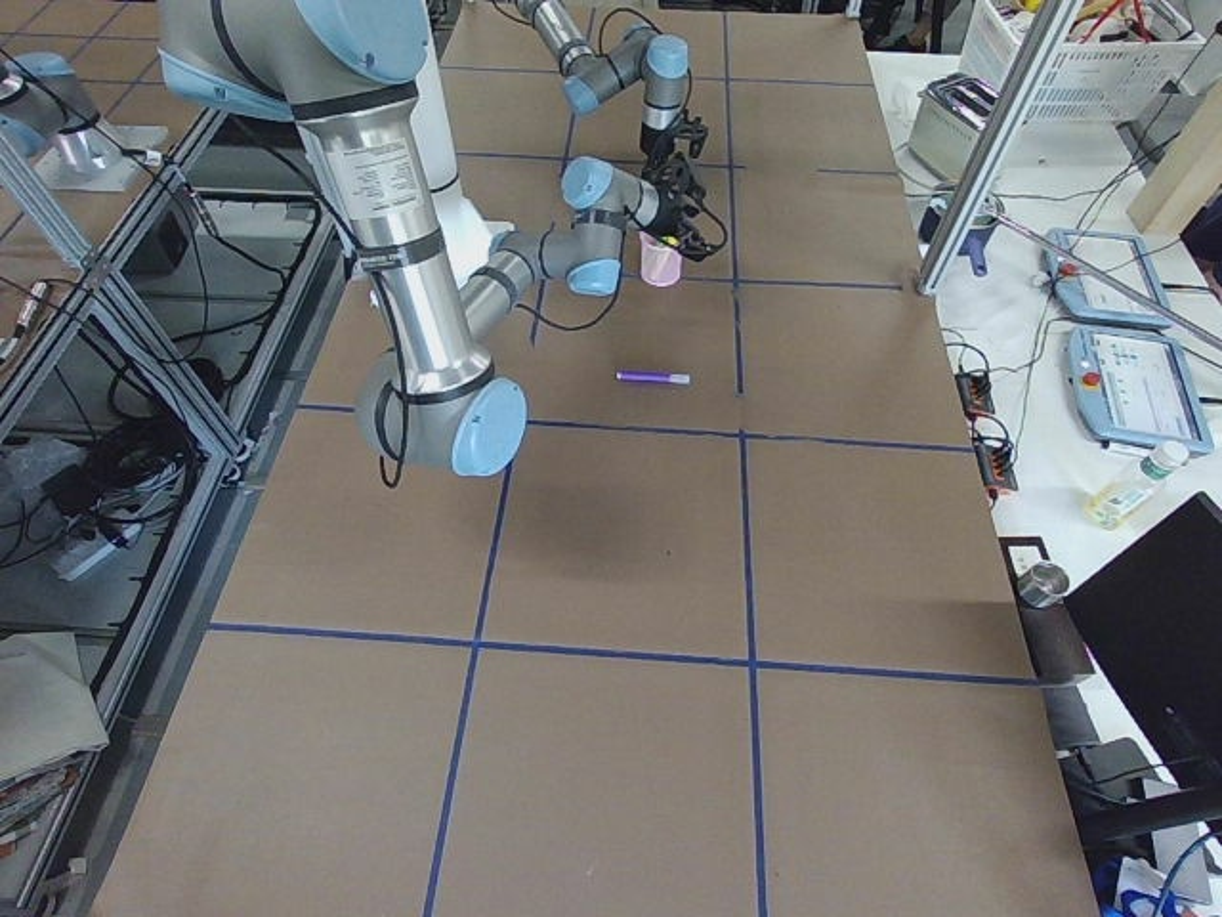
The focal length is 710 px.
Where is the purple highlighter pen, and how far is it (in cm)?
(644, 377), 130.8 cm
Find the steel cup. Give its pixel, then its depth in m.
(1045, 585), 1.093 m
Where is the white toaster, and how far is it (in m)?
(953, 111), 1.774 m
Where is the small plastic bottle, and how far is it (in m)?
(1117, 499), 1.192 m
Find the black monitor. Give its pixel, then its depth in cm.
(1150, 612), 85.2 cm
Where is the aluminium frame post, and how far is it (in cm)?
(1051, 33), 101.4 cm
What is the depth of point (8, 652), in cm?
165.5
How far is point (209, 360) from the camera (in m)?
2.288
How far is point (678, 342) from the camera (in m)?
1.367
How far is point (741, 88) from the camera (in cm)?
191.2
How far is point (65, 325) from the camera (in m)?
1.479
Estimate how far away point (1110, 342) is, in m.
1.480
